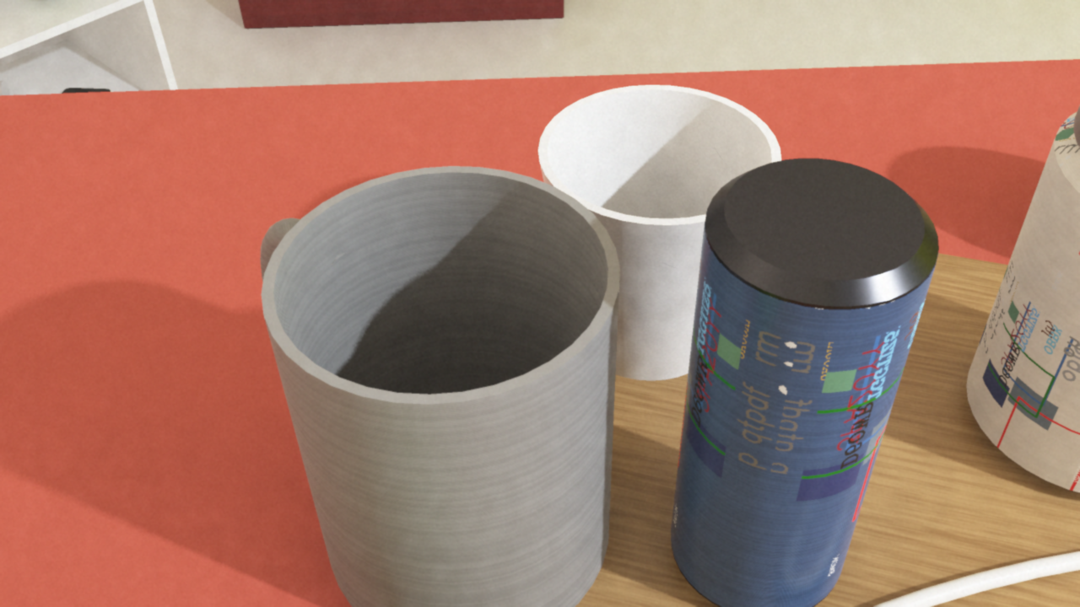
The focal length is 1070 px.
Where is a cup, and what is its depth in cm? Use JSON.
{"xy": [653, 177], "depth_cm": 40.2}
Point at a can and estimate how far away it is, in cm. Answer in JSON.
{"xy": [793, 374], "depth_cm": 24.6}
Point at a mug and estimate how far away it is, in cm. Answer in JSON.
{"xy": [443, 324], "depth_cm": 34.4}
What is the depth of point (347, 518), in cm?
28.4
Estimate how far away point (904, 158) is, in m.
0.49
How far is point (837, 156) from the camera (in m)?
0.49
